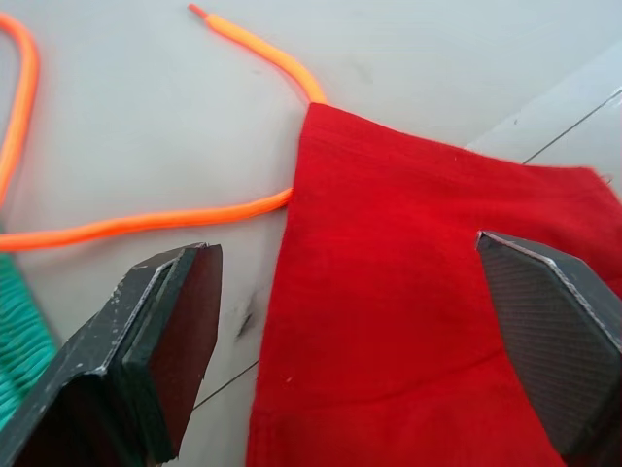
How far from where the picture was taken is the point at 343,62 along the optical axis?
0.588 ft

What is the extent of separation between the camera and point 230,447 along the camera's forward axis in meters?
0.099

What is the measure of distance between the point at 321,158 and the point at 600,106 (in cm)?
15.0

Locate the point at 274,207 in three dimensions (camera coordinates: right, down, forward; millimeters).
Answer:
(-13, -9, 136)

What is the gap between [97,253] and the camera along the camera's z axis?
0.396 feet

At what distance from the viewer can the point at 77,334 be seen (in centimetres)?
6.0

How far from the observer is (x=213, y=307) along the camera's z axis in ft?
0.297

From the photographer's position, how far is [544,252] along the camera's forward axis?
75 mm

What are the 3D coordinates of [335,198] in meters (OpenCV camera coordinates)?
(0.009, -0.012, 0.140)

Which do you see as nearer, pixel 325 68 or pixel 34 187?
pixel 34 187

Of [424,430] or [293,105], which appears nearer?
[424,430]

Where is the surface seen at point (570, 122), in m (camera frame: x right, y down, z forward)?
(0.124, -0.052, 0.180)

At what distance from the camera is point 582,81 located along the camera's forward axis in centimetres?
19.6

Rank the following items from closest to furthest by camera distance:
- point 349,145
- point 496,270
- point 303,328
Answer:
point 496,270, point 303,328, point 349,145

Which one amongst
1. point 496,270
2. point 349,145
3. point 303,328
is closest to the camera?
point 496,270

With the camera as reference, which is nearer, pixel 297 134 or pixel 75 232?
pixel 75 232

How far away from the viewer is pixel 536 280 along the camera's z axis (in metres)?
0.073

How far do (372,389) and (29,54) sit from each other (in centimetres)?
18.5

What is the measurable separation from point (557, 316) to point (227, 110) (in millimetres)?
136

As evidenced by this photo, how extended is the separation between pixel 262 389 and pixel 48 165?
0.355 feet

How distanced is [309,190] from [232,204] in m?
0.028

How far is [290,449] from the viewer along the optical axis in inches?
4.00

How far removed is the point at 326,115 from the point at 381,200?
0.044m
